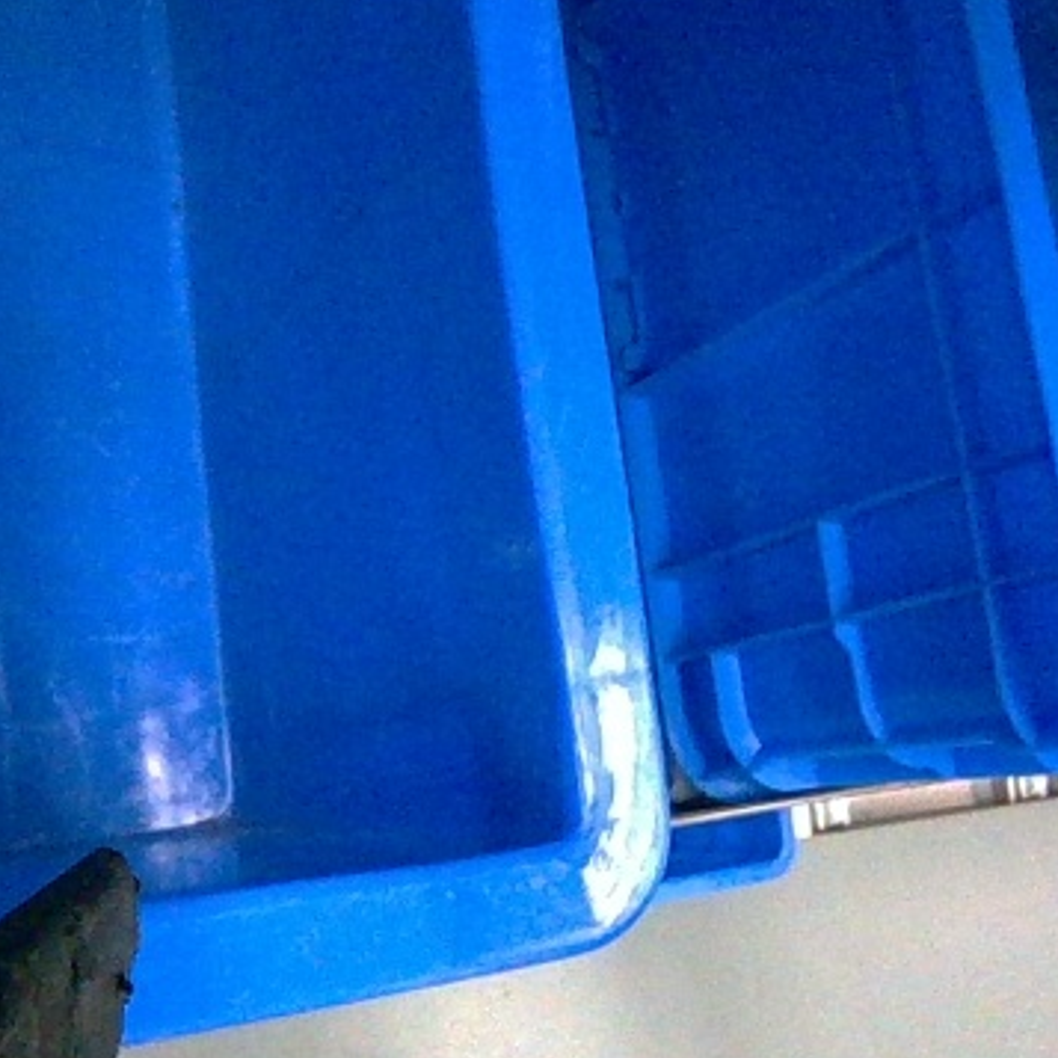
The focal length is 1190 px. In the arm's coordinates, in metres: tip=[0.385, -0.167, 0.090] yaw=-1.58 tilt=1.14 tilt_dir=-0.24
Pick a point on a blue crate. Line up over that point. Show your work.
Blue crate: at (564, 653)
Where the gripper would land: (339, 1038)
Error right in the picture: about 0.025 m
Error up in the picture: about 0.057 m
Picture right, in the arm's axes = (cos(yaw), sin(yaw)) = (cos(-1.58), sin(-1.58)) = (-0.009, -1.000)
Picture up, in the arm's axes = (-sin(yaw), cos(yaw)) = (1.000, -0.009)
Move = error right * picture right + error up * picture up = 0.025 * (-0.009, -1.000) + 0.057 * (1.000, -0.009) = (0.057, -0.026) m
Target = tip + move = (0.385, -0.167) + (0.057, -0.026) = (0.442, -0.193) m
Length of the move = sqrt(0.057^2 + (-0.026)^2) = 0.063 m
Lined up to begin with (within 0.02 m)? 0.063 >= 0.02, so no
